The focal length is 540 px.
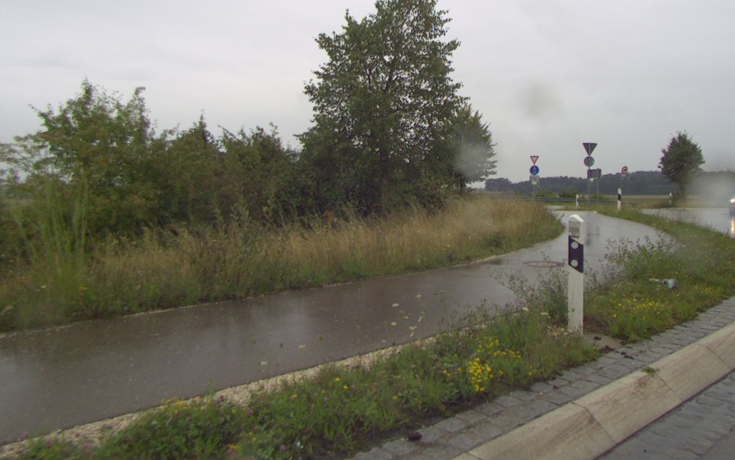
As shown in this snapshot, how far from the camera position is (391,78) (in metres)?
13.8

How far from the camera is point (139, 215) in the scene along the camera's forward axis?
30.9ft

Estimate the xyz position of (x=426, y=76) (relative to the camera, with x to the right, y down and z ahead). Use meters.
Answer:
(1.42, -3.55, 12.69)

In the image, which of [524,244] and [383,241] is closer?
[383,241]

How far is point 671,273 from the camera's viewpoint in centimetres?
712

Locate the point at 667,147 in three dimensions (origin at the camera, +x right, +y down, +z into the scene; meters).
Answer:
(25.61, -6.75, 45.08)

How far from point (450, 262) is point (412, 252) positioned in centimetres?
71

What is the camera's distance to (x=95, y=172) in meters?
9.10

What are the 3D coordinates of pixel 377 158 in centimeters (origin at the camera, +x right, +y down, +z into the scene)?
(26, -187, 1454)

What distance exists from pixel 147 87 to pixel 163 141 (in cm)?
186

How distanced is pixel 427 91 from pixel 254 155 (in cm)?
537

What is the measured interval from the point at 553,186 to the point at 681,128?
15.6 m

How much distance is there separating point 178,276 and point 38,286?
1.51 m

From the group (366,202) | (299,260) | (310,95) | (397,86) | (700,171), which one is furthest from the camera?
(700,171)

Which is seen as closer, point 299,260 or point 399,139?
point 299,260

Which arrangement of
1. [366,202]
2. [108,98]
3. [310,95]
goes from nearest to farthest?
[108,98] → [310,95] → [366,202]

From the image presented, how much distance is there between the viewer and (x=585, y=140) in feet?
102

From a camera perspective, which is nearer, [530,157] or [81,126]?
[81,126]

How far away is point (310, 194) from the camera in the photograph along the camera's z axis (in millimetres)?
12948

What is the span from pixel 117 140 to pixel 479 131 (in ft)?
83.1

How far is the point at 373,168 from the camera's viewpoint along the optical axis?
14.6 m

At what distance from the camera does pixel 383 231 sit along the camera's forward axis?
9814mm

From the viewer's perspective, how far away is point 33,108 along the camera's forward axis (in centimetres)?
1084
